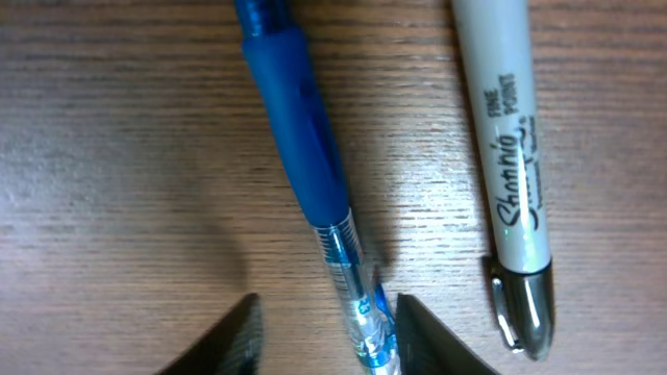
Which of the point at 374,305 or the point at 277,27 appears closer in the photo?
the point at 277,27

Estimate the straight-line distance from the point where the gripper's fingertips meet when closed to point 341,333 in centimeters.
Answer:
2.6

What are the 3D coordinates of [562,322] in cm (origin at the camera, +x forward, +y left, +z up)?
(11.7, -8.1, -4.7)

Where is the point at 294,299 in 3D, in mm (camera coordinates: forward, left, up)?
(105, 11, -35)

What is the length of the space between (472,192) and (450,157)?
0.041ft

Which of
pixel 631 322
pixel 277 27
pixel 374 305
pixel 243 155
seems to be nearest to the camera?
pixel 277 27

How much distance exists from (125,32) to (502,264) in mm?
100

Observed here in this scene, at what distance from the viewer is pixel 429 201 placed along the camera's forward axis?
87 mm

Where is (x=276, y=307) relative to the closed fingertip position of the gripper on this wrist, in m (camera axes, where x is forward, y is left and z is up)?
(0.012, 0.017, -0.004)

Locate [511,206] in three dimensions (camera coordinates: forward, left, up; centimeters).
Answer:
(7.5, -4.0, -0.4)

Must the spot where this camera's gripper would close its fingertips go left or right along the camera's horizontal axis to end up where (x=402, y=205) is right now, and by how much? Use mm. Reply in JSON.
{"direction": "right", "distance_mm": 19}

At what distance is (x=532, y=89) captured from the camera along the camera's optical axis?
0.06 meters

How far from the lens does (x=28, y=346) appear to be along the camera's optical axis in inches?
4.47

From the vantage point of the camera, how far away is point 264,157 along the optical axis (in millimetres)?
78

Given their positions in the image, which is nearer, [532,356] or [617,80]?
[617,80]

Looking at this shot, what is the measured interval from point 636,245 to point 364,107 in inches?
3.62

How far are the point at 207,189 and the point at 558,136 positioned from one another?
0.08 meters

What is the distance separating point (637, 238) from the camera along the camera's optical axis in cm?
9.6

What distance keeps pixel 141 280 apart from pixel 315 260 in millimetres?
52

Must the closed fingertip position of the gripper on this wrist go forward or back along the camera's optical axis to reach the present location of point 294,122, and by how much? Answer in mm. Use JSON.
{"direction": "back", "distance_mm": 32}

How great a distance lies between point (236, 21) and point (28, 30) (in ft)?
0.13

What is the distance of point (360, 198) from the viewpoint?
8.5 cm

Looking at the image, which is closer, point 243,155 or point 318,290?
point 243,155

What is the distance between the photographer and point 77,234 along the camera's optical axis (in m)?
0.09

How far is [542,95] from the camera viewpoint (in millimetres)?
73

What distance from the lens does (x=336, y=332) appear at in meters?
0.12

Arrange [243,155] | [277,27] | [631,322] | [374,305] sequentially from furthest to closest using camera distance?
[631,322] → [374,305] → [243,155] → [277,27]
